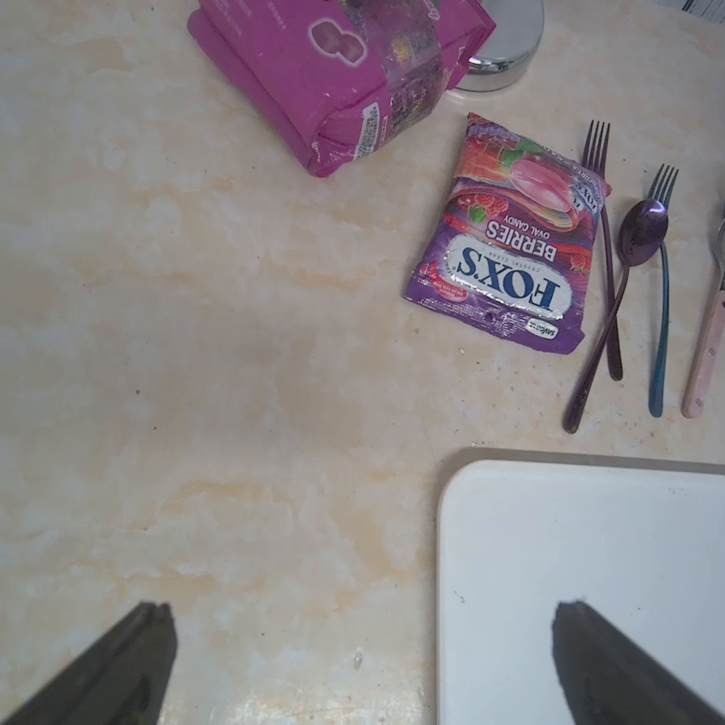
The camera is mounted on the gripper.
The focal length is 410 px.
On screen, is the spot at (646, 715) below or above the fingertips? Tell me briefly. The spot at (646, 715) appears below the fingertips in the frame.
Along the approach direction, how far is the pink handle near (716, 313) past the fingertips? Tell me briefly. Something like 26.3 cm.
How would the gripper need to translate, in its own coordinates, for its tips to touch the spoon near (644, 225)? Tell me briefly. Should be 24.1 cm right, 4.2 cm up and 28.0 cm forward.
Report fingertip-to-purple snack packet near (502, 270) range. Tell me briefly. About 24.8 cm.
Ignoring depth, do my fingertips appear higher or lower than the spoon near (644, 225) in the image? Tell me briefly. In the image, the fingertips appear lower than the spoon near (644, 225).
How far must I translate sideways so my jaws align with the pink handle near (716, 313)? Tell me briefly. 31.2 cm right, roughly.
